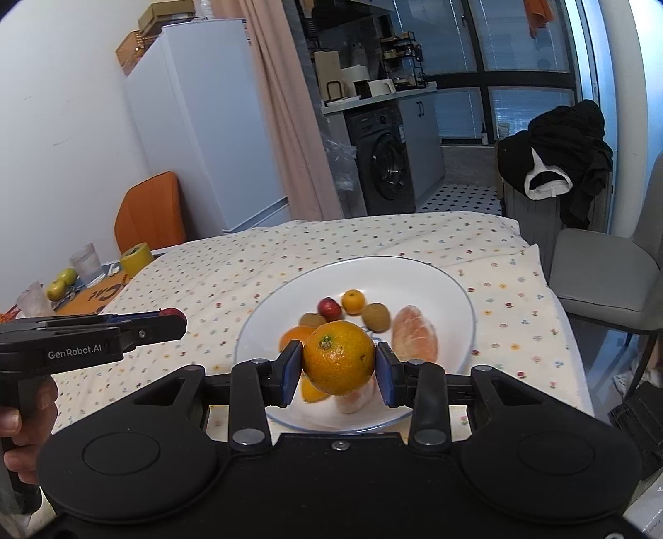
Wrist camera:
From where this photo was taken, how far away is the spot at pixel column 347, row 402? Answer: 21.4 cm
Camera-to-orange at column 339, row 357 range? Write "missing" for anything that's not in the picture. Answer: 12.7 cm
Does the camera see the spot at pixel column 556, row 219 from a shorter distance than the spot at pixel column 369, row 32? Answer: yep
